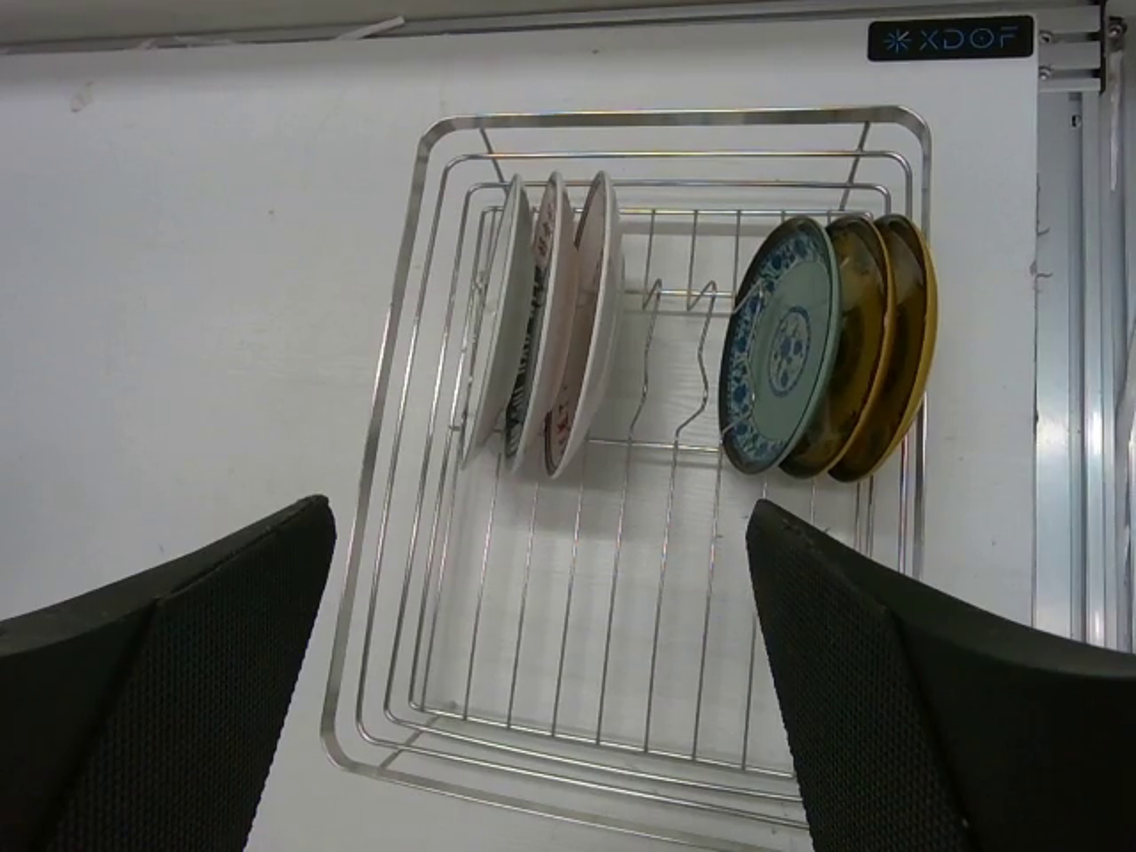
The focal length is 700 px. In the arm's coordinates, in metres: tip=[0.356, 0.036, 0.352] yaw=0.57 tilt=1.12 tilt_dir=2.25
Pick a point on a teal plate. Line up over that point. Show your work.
Teal plate: at (783, 336)
Where the gripper would land: (666, 570)
Gap right in the picture ~ 0.079 m
Gap up in the picture ~ 0.137 m
Picture right, in the arm's axes = (cos(yaw), sin(yaw)) = (cos(0.57), sin(0.57)) = (0.842, 0.540)
Picture up, in the arm's axes = (-sin(yaw), cos(yaw)) = (-0.540, 0.842)
Move = gap right * picture right + gap up * picture up = 0.079 * (0.842, 0.540) + 0.137 * (-0.540, 0.842) = (-0.007, 0.158) m
Target = tip + move = (0.356, 0.036) + (-0.007, 0.158) = (0.349, 0.194) m
Distance to move = sqrt((-0.007)**2 + 0.158**2) = 0.158 m
Already lined up (within 0.02 m)? 0.158 >= 0.02, so no
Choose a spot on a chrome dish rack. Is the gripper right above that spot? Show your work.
Chrome dish rack: at (551, 652)
Where the gripper would land: (666, 570)
Gap right in the picture ~ -0.079 m
Gap up in the picture ~ -0.055 m
Picture right, in the arm's axes = (cos(yaw), sin(yaw)) = (cos(0.57), sin(0.57)) = (0.842, 0.540)
Picture up, in the arm's axes = (-sin(yaw), cos(yaw)) = (-0.540, 0.842)
Move = gap right * picture right + gap up * picture up = -0.079 * (0.842, 0.540) + (-0.055) * (-0.540, 0.842) = (-0.037, -0.089) m
Target = tip + move = (0.356, 0.036) + (-0.037, -0.089) = (0.319, -0.053) m
Distance to move = sqrt((-0.037)**2 + (-0.089)**2) = 0.096 m
Lined up (within 0.02 m)? 0.096 >= 0.02, so no
